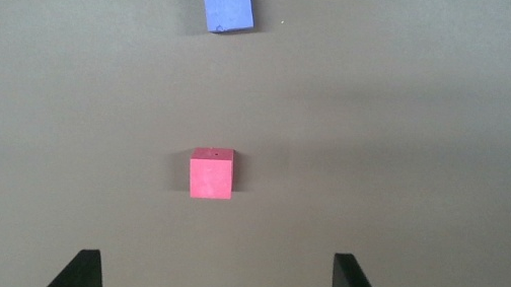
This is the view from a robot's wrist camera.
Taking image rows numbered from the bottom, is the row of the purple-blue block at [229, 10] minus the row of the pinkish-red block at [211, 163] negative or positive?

positive

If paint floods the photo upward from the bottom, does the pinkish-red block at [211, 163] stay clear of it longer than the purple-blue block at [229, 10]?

no

